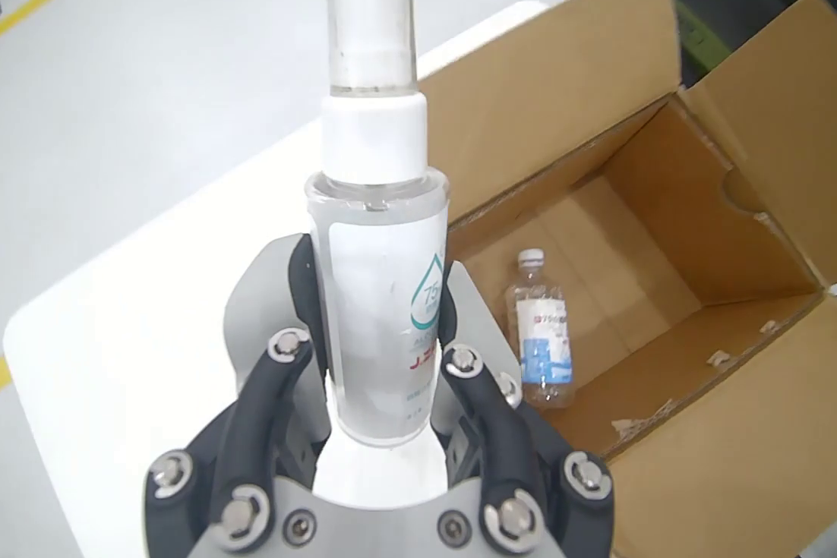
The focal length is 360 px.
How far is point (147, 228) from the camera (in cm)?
52.6
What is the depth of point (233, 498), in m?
0.062
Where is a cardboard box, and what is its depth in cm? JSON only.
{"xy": [695, 222], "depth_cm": 39.4}
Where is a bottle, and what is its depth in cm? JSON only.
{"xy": [378, 206], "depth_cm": 9.4}
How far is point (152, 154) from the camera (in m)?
1.257
